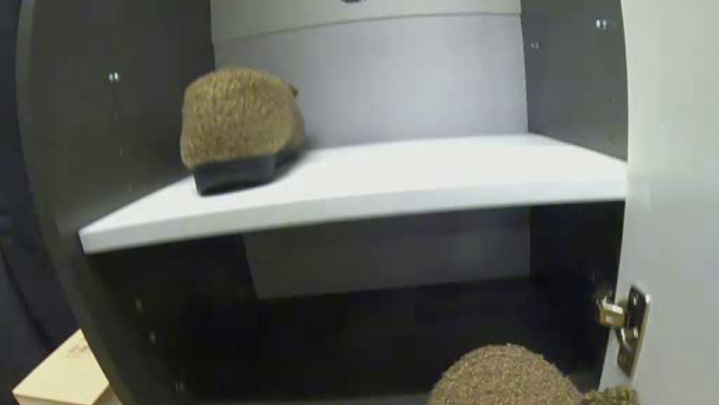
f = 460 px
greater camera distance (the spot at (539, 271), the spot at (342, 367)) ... The spot at (539, 271).
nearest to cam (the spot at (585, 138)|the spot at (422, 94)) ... The spot at (585, 138).
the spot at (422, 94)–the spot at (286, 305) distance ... 299 mm.
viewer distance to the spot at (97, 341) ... 241 mm.
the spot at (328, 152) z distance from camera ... 433 mm.
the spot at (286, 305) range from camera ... 486 mm.
